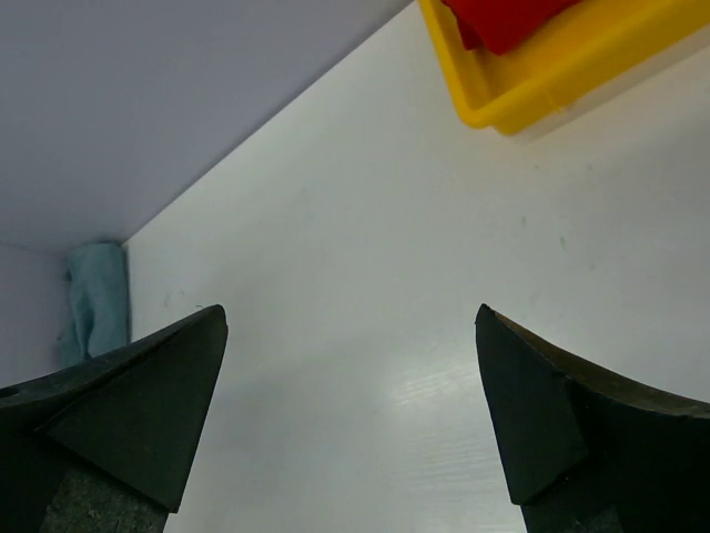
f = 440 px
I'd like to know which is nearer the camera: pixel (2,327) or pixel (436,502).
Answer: pixel (436,502)
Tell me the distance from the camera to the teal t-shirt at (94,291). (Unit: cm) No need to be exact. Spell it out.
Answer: seventy-nine centimetres
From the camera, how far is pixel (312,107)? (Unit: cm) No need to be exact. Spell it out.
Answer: fifty-six centimetres
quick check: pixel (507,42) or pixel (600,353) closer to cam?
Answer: pixel (600,353)
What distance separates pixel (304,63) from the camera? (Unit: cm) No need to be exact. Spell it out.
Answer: fifty-five centimetres
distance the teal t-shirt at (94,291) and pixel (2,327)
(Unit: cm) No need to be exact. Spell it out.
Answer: fifteen centimetres
